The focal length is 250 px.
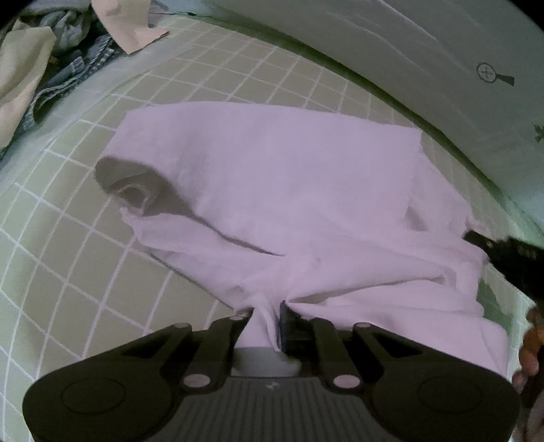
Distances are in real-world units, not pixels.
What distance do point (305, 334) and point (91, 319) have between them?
137 millimetres

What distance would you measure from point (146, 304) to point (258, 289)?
0.248ft

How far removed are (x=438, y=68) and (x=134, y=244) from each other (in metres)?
0.365

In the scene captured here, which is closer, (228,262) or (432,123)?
(228,262)

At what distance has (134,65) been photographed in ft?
0.656

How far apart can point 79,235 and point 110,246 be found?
2.9 centimetres

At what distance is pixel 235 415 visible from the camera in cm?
4.6

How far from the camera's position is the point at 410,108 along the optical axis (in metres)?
0.276

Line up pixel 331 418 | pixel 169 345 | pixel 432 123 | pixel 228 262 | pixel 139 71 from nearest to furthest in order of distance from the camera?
pixel 331 418
pixel 169 345
pixel 228 262
pixel 139 71
pixel 432 123

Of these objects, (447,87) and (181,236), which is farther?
(447,87)

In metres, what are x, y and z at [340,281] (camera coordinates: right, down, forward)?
(0.037, 0.021, 0.129)

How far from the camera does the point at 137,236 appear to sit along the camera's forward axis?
0.456 feet

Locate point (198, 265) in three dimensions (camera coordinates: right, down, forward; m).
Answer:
(-0.040, 0.013, 0.134)

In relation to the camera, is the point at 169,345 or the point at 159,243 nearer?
the point at 169,345

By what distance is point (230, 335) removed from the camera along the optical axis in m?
0.087

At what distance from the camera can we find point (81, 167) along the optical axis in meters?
0.155

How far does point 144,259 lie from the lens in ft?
0.492

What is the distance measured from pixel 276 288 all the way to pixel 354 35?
12.67 inches

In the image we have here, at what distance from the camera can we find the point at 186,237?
0.141m

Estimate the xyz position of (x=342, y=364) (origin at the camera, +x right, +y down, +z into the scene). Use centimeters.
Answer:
(2.1, 3.6, 6.4)

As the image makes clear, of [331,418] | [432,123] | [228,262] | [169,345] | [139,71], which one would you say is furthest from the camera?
[432,123]

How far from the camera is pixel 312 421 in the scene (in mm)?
44

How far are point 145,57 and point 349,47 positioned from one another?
0.256 meters
